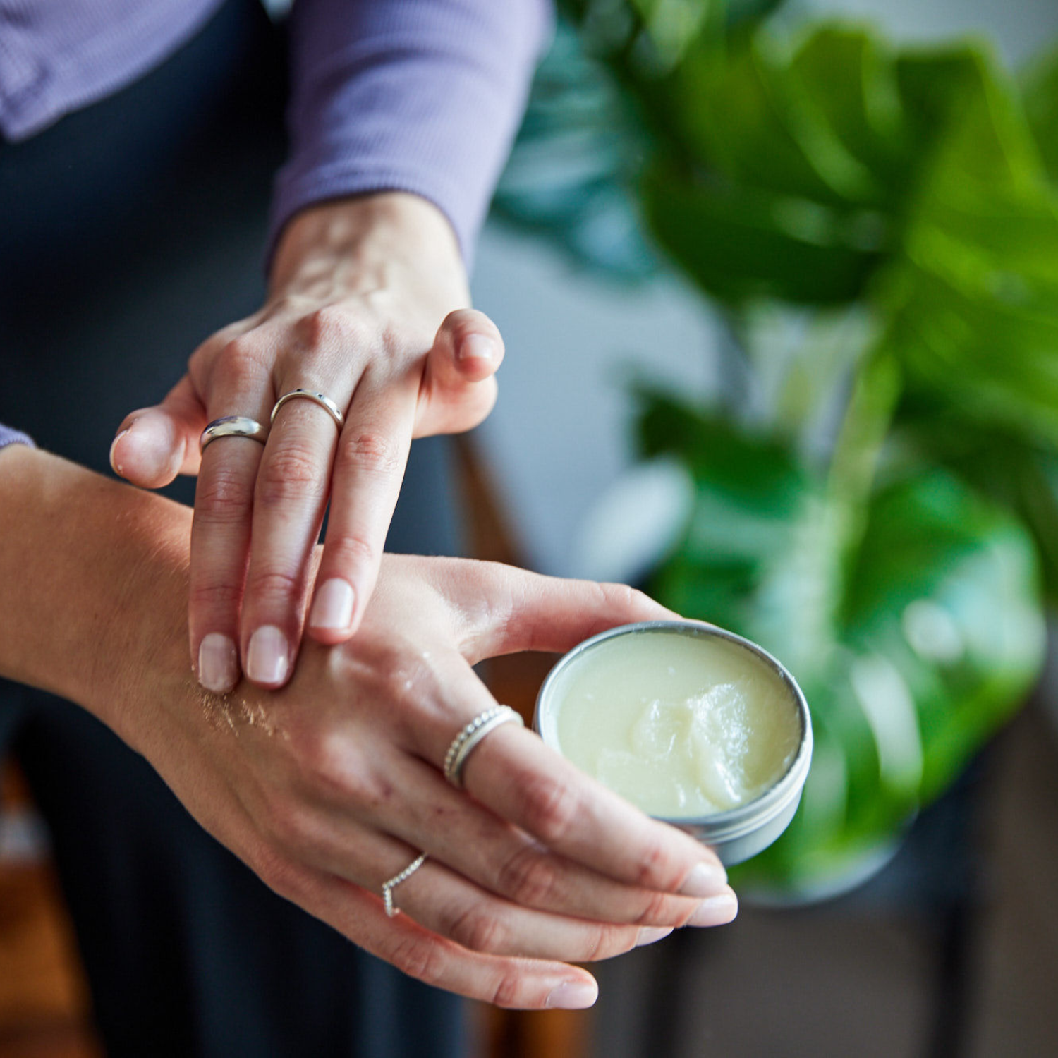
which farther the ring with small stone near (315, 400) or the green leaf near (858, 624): green leaf
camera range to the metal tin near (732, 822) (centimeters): 36.9
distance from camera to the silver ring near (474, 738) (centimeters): 37.6
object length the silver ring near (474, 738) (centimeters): 2.2
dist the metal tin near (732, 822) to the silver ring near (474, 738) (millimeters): 62
